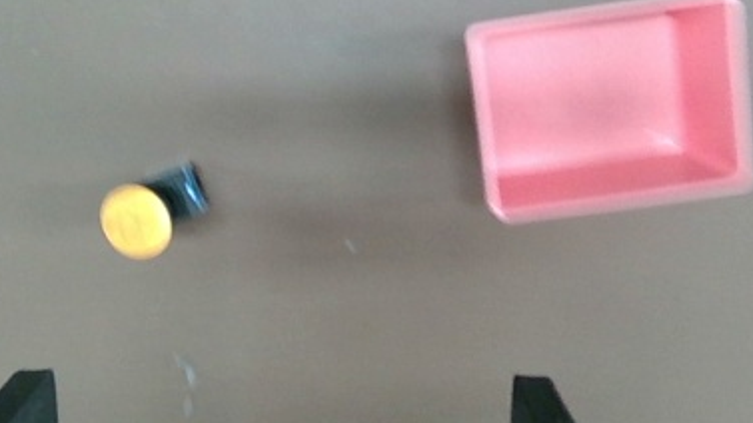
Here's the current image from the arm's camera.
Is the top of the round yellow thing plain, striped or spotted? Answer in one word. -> Plain
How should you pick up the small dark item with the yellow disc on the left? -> Pinch it gently by its sides
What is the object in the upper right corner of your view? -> An empty pink tray
Would the gripper still be short of the yellow button near column 142, row 216 after advancing 26 in in the direction it points? -> nope
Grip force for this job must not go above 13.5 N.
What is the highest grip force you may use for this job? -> The highest grip force I may use is 13.5 N.
Determine if the yellow button near column 142, row 216 is positioned left of the end effector. -> yep
